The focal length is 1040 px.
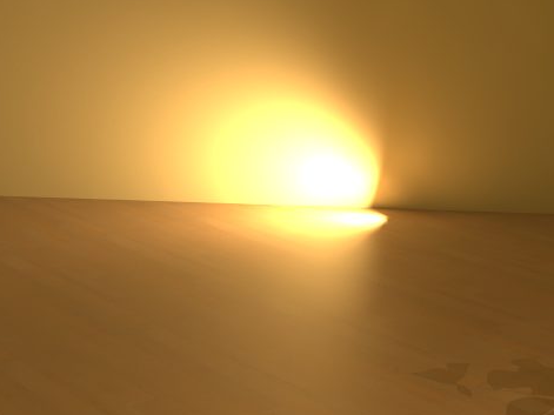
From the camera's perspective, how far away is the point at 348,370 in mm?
2477

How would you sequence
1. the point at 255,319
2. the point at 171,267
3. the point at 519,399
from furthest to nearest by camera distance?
the point at 171,267 → the point at 255,319 → the point at 519,399

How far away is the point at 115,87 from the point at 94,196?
44 cm

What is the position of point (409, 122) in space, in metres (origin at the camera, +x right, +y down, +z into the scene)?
(0.50, -0.32, 3.89)

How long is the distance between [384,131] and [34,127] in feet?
4.38

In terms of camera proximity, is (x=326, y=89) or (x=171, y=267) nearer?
(x=171, y=267)

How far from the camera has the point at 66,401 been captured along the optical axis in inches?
89.9

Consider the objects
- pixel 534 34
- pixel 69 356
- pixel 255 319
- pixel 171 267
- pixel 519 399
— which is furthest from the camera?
pixel 534 34

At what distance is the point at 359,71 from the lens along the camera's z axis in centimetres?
386

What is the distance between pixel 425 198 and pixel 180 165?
0.94m

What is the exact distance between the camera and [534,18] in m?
3.77

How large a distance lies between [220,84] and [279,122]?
0.27 meters

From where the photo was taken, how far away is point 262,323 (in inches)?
109

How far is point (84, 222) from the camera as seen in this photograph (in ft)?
12.1

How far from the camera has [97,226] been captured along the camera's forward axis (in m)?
3.66

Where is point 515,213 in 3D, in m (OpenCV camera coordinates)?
(0.90, 0.02, 3.94)

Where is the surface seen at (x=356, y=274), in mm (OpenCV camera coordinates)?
(243, 203, 3187)

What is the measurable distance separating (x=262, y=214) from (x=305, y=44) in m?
0.65

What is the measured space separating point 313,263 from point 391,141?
0.82 metres

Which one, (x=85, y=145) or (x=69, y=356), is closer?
(x=69, y=356)

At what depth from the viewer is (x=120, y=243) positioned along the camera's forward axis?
136 inches

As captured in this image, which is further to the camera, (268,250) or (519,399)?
(268,250)

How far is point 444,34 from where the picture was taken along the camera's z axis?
150 inches
